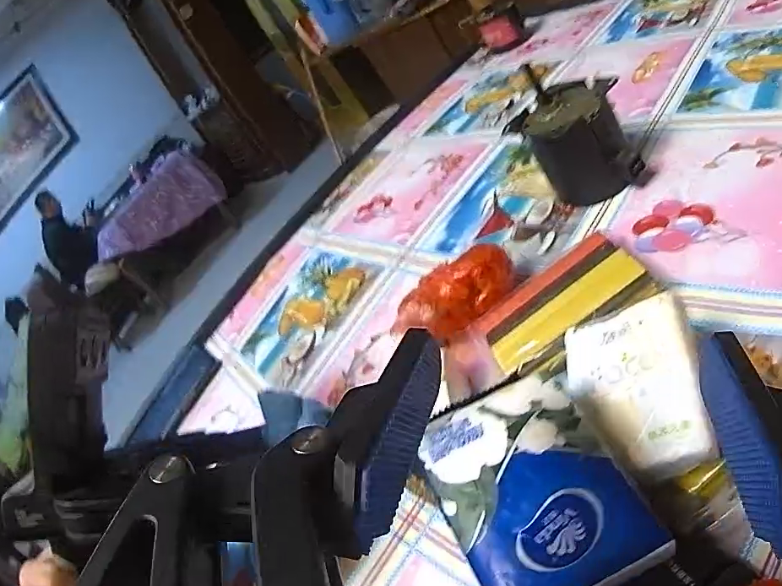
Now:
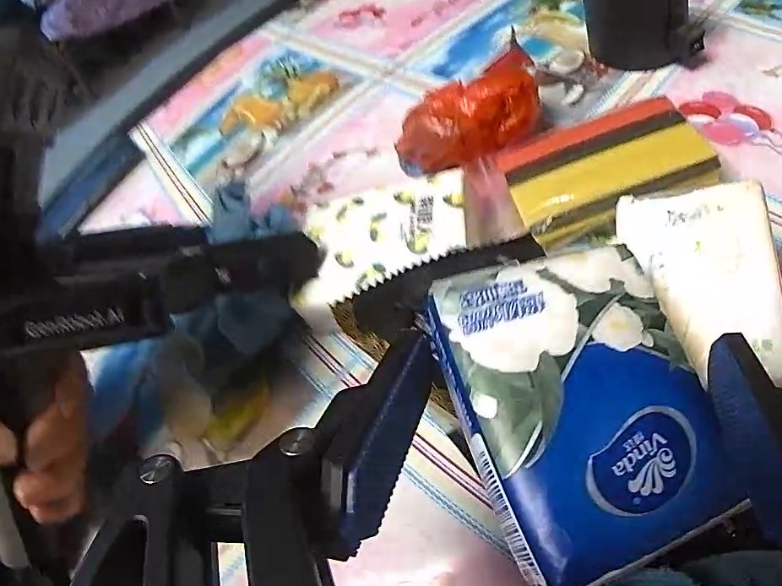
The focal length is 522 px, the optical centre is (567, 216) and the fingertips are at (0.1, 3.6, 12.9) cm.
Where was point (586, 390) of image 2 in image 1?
[514, 486]
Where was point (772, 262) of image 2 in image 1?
[686, 354]
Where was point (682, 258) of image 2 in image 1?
[615, 368]
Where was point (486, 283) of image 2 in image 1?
[445, 424]
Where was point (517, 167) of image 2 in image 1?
[493, 328]
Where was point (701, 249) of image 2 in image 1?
[627, 358]
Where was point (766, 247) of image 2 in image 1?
[680, 343]
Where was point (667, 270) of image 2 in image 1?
[604, 380]
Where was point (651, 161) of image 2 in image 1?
[594, 293]
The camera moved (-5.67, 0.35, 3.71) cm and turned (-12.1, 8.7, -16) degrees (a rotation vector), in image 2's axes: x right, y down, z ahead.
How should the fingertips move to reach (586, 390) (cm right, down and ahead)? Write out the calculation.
Match in image 1: (514, 486)
Lens distortion: too large to triangulate
Depth ≈ 10.1 cm
Right of the camera = (x - centre x) × depth / focal length = (586 - 567) × 10.1 / 522 = 0.4 cm
Down from the camera = (y - centre y) × depth / focal length = (390 - 216) × 10.1 / 522 = 3.4 cm
From the fingertips = (right, down, depth) - fingertips = (0.4, 3.4, 10.1) - (0.1, 3.6, 12.9) = (0.3, -0.2, -2.8) cm
Between the fingers? maybe
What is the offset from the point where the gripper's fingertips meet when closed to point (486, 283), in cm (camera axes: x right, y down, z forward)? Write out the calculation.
Match in image 1: (445, 424)
Lens distortion: too large to triangulate
Depth ≈ 11.7 cm
Right of the camera = (x - centre x) × depth / focal length = (486 - 567) × 11.7 / 522 = -1.8 cm
Down from the camera = (y - centre y) × depth / focal length = (283 - 216) × 11.7 / 522 = 1.5 cm
From the fingertips = (right, down, depth) - fingertips = (-1.8, 1.5, 11.7) - (0.1, 3.6, 12.9) = (-1.9, -2.1, -1.2) cm
Between the fingers? no
